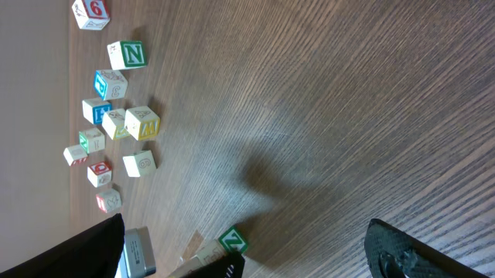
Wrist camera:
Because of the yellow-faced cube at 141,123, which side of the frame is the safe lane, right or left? Right
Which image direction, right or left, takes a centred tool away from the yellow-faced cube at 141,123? Right
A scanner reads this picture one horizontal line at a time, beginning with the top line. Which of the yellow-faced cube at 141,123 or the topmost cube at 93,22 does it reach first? The topmost cube
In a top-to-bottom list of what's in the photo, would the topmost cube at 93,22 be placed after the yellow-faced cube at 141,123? No
